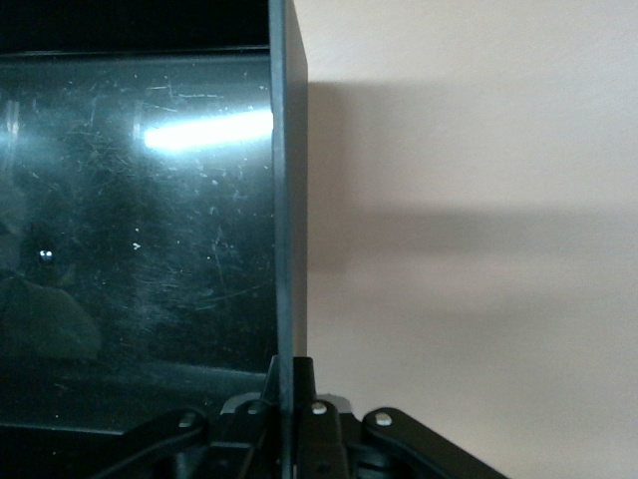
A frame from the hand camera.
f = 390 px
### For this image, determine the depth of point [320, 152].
The camera is 25.2 cm from point [320, 152].

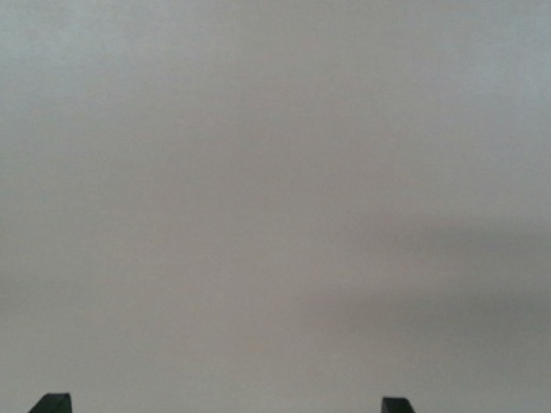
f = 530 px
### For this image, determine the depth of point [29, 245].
The camera is 56.8 cm from point [29, 245].

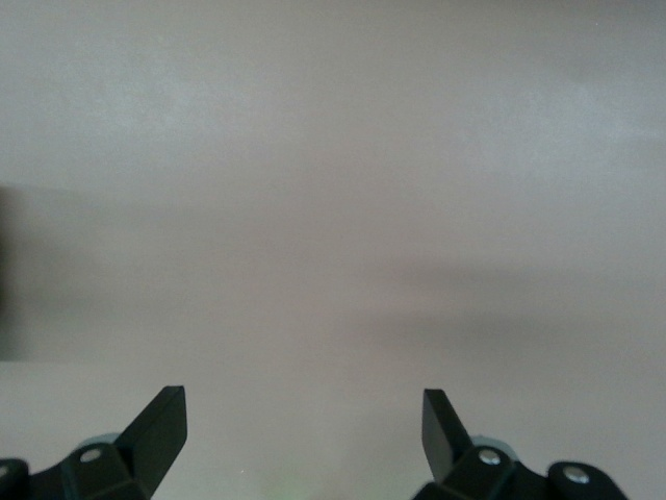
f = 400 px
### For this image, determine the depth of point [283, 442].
The camera is 61.6 cm from point [283, 442].

